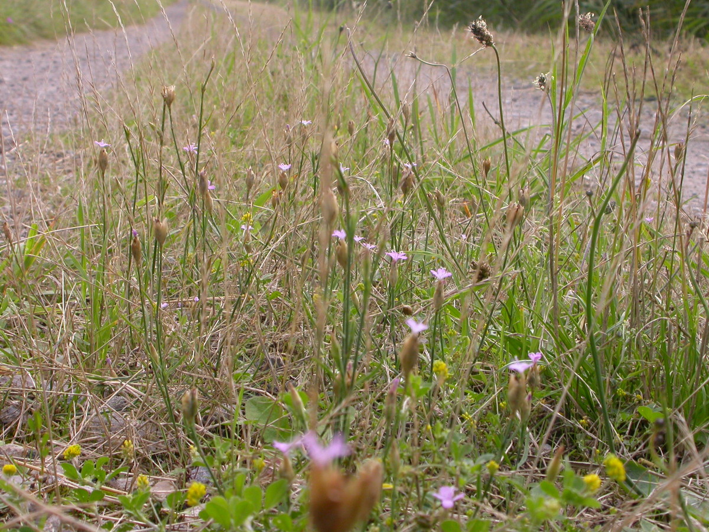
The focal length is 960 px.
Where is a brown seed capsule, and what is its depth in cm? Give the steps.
Position in the image: (409, 354)
Endpoints: (405, 380), (412, 333)
Size in pixels = √((412 − 405)² + (380 − 333)²) = 48 px
Physical size ≈ 1.3 cm
Depth = focal length × physical size / size in pixels = 960 × 1.3 / 48 = 26.0 cm
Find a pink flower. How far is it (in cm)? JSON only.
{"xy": [325, 451], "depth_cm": 18.8}
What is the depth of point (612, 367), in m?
0.379
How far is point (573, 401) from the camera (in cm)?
36.6
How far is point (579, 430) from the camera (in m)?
0.366
